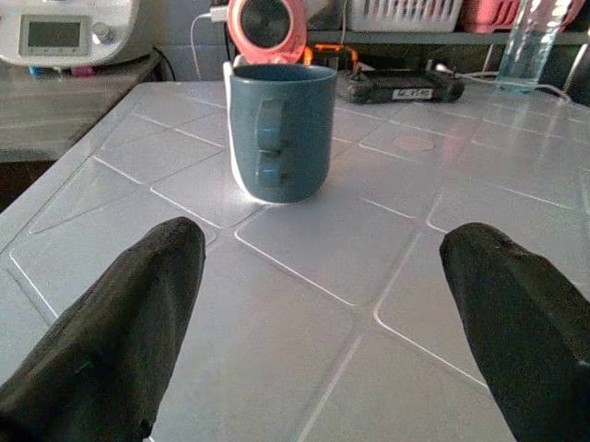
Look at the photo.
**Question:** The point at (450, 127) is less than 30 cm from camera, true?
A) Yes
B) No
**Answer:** B)

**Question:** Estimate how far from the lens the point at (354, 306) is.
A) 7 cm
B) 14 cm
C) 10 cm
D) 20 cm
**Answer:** D)

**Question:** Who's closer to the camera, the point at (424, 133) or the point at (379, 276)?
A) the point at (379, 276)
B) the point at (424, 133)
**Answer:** A)

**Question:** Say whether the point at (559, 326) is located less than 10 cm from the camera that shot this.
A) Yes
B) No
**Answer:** A)

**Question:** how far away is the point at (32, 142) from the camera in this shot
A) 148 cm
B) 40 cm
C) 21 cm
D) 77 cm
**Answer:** B)

